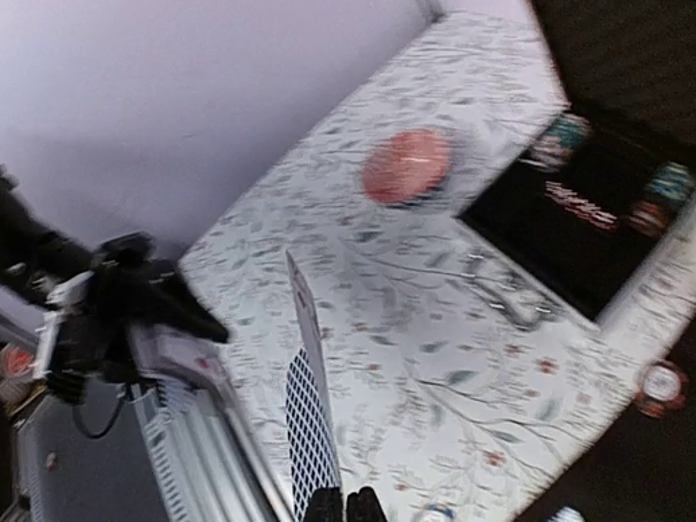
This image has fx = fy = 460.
In the real scene, pixel (523, 472) and pixel (376, 444) are separated by 0.15m, point to point.
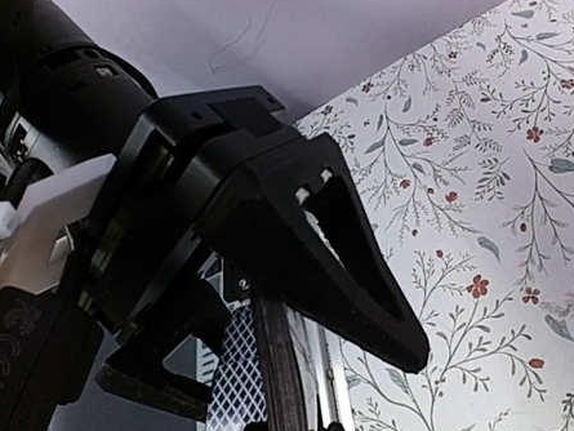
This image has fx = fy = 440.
In the real scene, pixel (213, 151) and pixel (120, 408) are separated by 0.52m, point to point.
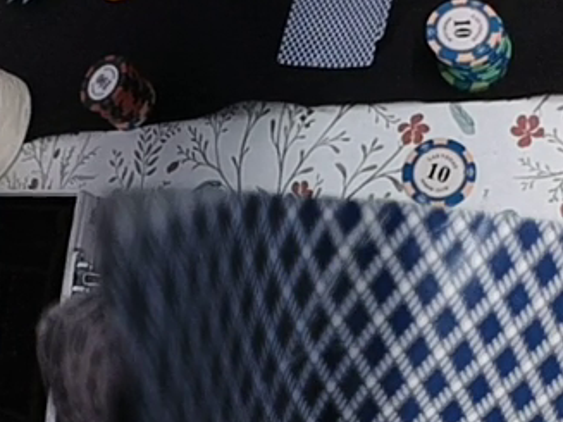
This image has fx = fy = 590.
In the real scene, pixel (424, 92) and pixel (195, 85) are separated by 0.15m, point to point.
